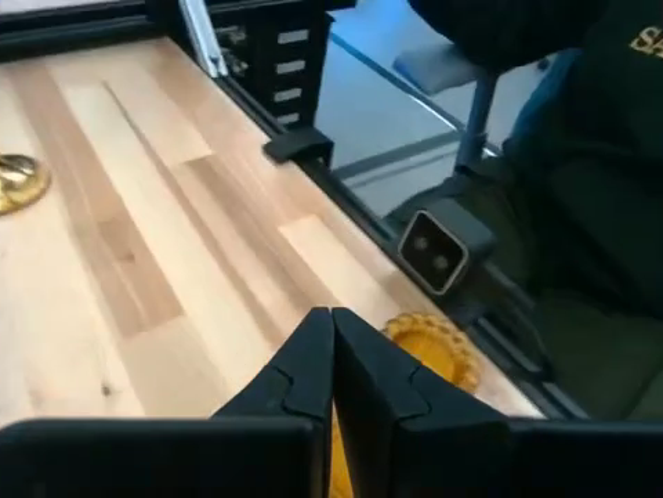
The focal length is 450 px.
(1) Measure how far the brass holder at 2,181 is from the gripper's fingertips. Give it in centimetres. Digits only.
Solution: 32.8
